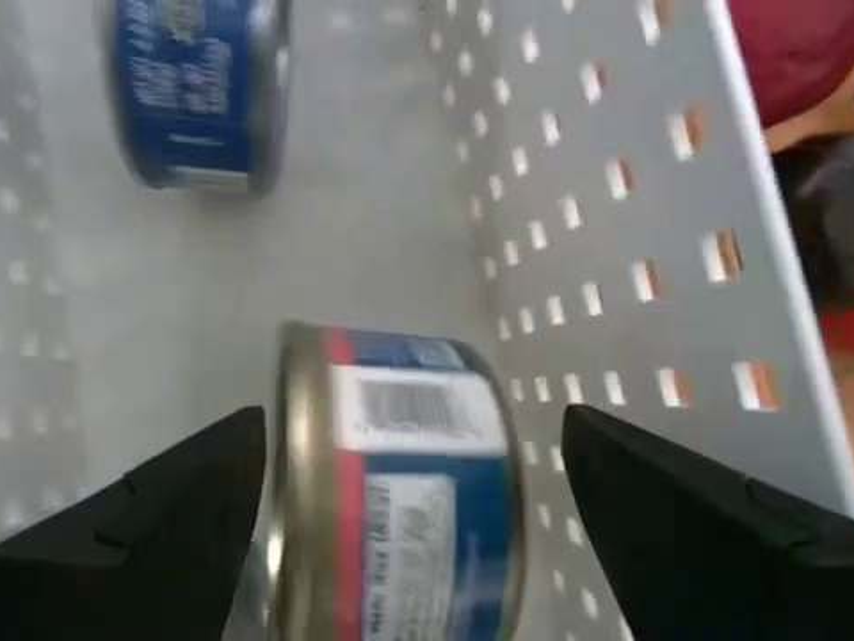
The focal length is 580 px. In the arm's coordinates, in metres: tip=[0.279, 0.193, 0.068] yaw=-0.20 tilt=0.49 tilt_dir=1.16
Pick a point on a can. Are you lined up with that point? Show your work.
Can: at (394, 526)
Where the gripper would land: (419, 426)
Gap right in the image ≈ -0.007 m
Gap up in the image ≈ -0.017 m
Image right, in the arm's axes = (cos(yaw), sin(yaw)) = (cos(-0.20), sin(-0.20)) = (0.980, -0.199)
Image up, in the arm's axes = (-sin(yaw), cos(yaw)) = (0.199, 0.980)
Move = gap right × image right + gap up × image up = -0.007 × (0.980, -0.199) + (-0.017) × (0.199, 0.980) = (-0.010, -0.015) m
Goal = tip + move = (0.279, 0.193) + (-0.010, -0.015) = (0.269, 0.178) m
Distance to move = √((-0.010)² + (-0.015)²) = 0.018 m
Lined up (within 0.02 m)? 0.018 < 0.02, so yes
